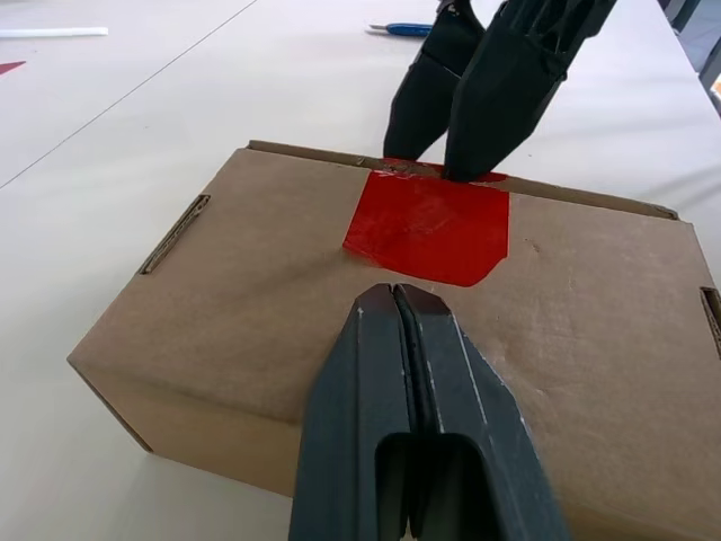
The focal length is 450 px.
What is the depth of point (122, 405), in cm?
10.4
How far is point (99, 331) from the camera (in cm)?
9.8
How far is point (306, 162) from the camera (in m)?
0.14
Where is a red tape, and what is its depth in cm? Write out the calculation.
Pixel: (426, 228)
Endpoints: (354, 215), (507, 241)
Size in pixels = sqrt((507 - 354)^2 + (241 - 215)^2) = 155 px
Real size ≈ 4.3 cm
Distance from the camera = focal length * real size / size in pixels = 450 * 4.3 / 155 = 12.5 cm
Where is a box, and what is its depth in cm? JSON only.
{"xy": [594, 320], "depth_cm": 10.3}
